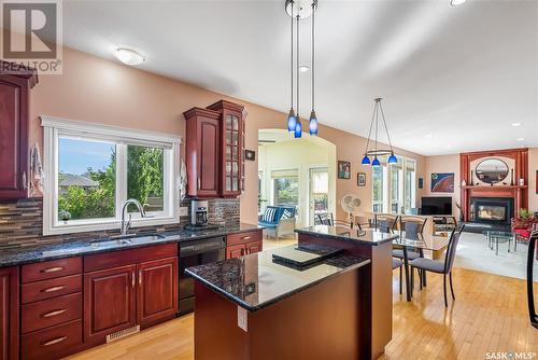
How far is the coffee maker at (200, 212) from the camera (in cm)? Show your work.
Edge pixels: (199, 199), (199, 226)
Physical size ≈ 34.9 cm
Apparent size = 226 − 199 = 27 px
Focal length ≈ 260 px
Distance = focal length × physical size / apparent size = 260 × 34.9 / 27 = 336.1 cm
